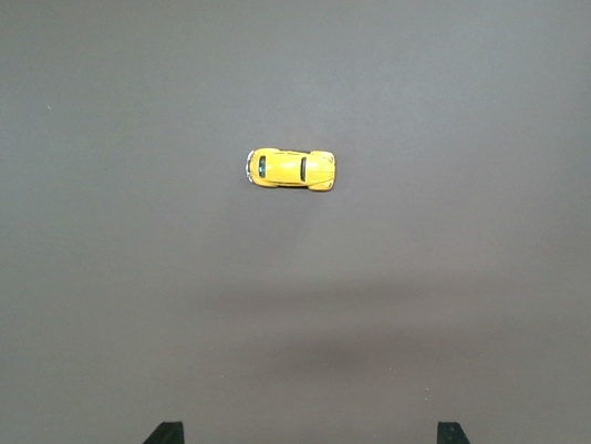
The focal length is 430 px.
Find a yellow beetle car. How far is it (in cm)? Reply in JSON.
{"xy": [271, 168], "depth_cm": 52.2}
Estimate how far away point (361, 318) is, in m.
0.586
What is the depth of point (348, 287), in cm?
57.8
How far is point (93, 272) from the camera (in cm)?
57.6
